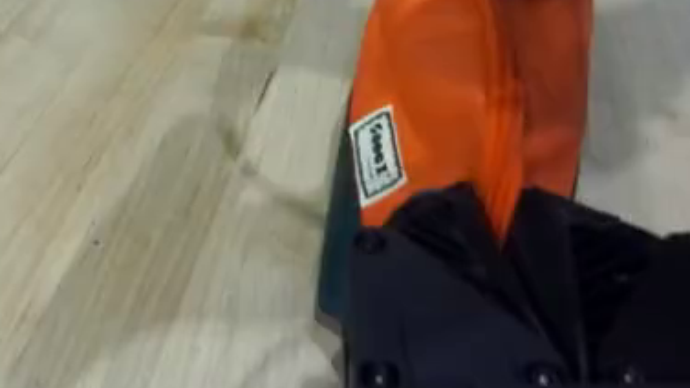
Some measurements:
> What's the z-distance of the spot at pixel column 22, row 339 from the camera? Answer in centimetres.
23.1
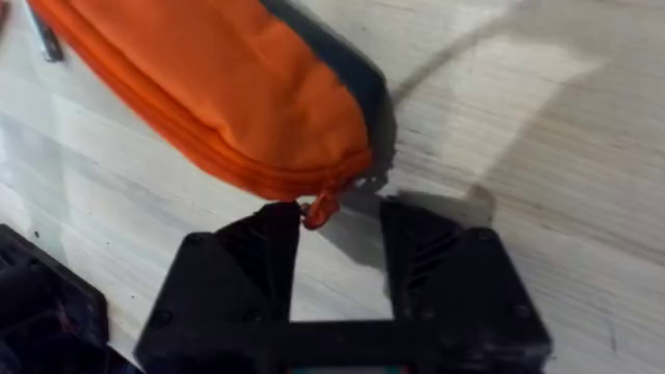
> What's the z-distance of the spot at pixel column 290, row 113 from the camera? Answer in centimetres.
15.5
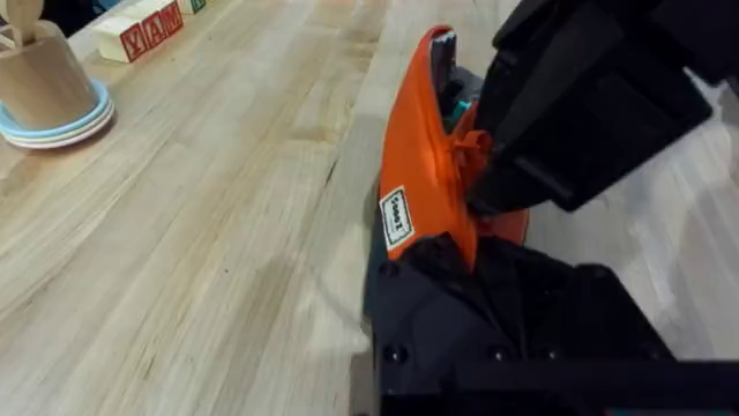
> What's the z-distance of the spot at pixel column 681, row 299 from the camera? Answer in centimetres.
26.6
